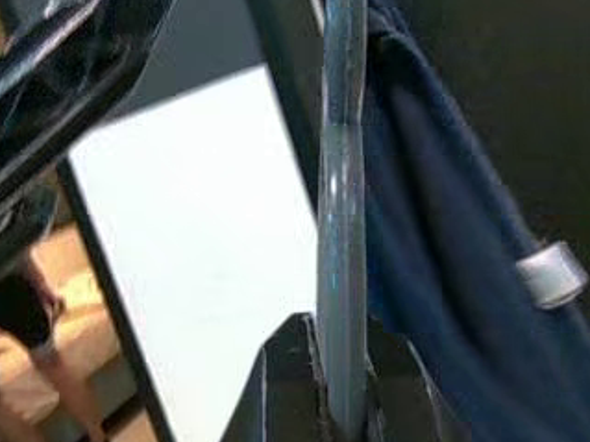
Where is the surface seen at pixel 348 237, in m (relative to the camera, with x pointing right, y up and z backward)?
(0.006, -0.002, -0.086)

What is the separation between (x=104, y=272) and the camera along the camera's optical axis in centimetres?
100.1

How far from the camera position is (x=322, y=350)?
0.08m

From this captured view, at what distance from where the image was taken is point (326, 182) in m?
0.09

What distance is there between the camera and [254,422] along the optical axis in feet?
0.26

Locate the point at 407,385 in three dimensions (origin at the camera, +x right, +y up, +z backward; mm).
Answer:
(12, -18, -83)

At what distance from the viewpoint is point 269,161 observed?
0.91 m

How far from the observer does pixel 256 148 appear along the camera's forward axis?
2.990ft

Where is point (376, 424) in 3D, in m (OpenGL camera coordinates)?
(0.008, -0.021, -0.078)

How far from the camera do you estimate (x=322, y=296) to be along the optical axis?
0.279ft

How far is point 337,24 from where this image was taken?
0.285ft

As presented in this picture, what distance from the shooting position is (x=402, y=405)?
80mm
